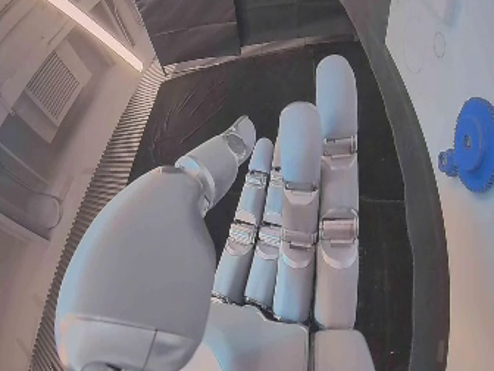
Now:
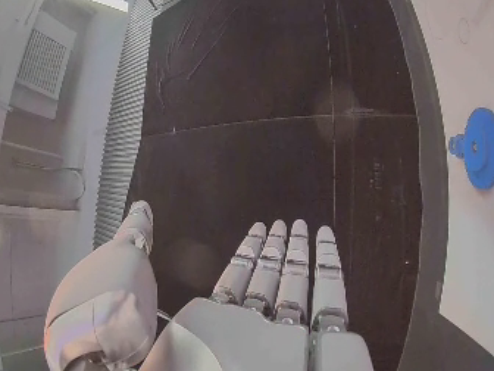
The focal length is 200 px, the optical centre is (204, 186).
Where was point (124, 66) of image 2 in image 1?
[125, 119]
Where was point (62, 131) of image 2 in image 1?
[54, 159]
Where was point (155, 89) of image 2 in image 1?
[148, 145]
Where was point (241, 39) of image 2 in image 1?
[236, 116]
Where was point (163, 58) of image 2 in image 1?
[162, 120]
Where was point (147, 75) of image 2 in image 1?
[144, 132]
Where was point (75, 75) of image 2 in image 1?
[80, 112]
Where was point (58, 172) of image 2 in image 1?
[38, 196]
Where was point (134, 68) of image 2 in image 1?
[134, 123]
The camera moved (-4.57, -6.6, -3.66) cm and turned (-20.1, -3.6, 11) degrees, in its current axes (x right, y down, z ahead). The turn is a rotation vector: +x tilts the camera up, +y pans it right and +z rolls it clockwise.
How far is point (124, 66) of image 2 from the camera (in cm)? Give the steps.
Same point in image 1: (125, 119)
Lens distortion: too large to triangulate
Estimated depth: about 123.4 cm
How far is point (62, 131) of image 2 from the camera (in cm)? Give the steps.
Same point in image 1: (54, 159)
Lens distortion: too large to triangulate
Estimated depth: about 138.5 cm
